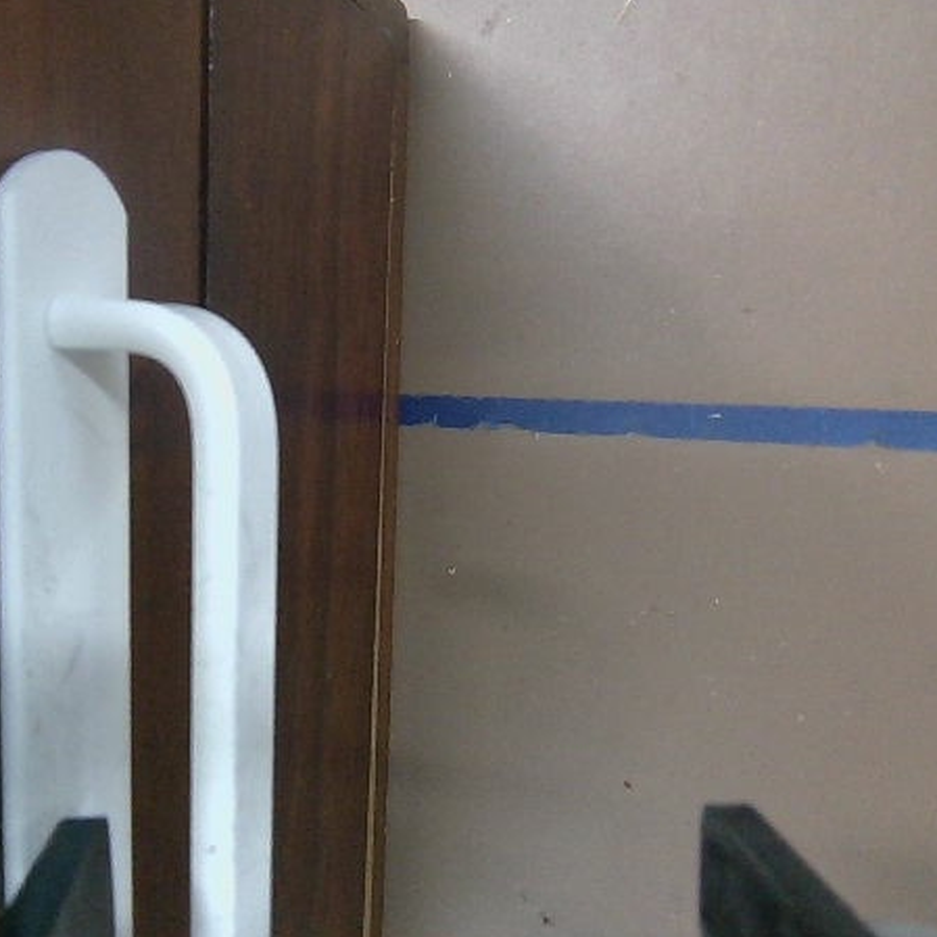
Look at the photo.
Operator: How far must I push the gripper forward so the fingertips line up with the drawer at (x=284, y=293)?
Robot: 2.6 inches
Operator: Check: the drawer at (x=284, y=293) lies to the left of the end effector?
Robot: yes
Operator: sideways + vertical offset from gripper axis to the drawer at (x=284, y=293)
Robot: 0.9 inches left, then 3.7 inches up
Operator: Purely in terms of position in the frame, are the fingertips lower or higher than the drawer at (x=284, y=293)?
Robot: lower
